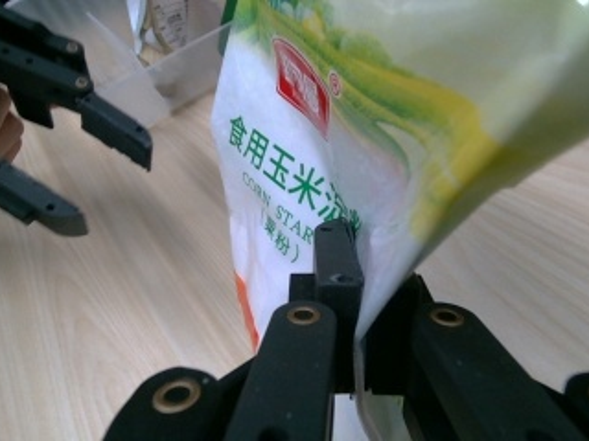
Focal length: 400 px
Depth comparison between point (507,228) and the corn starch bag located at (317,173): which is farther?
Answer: That's point (507,228).
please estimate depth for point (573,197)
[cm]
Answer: It's roughly 22.2cm from the lens.
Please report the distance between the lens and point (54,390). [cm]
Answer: It's about 22.2cm away.
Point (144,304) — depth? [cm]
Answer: Point (144,304) sits about 24.4cm away.
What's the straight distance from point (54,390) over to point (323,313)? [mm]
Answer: Looks like 218mm.
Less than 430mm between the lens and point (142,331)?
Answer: Yes
